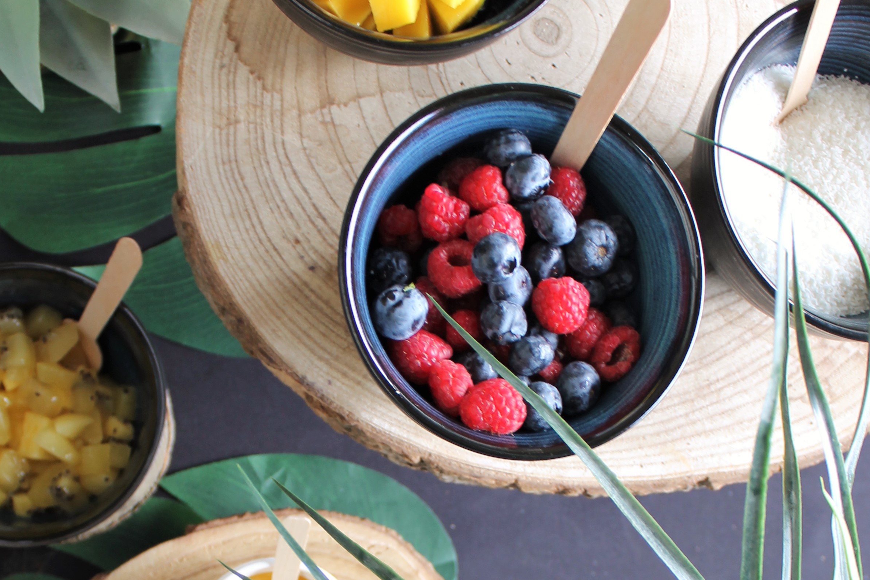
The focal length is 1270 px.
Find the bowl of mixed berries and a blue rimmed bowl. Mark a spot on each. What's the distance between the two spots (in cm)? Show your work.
Bowl of mixed berries: pixel (519, 272), depth: about 41.5 cm
Blue rimmed bowl: pixel (607, 190), depth: about 43.2 cm
Offset in the image plane: about 4.4 cm
Depth offset = 43.2 - 41.5 = 1.7 cm
Total distance = sqrt(offset in the image plane^2 + depth offset^2) = sqrt(4.4^2 + 1.7^2) = 4.7 cm
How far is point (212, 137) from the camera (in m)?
0.435
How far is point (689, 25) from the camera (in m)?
0.451
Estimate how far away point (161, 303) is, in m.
0.622
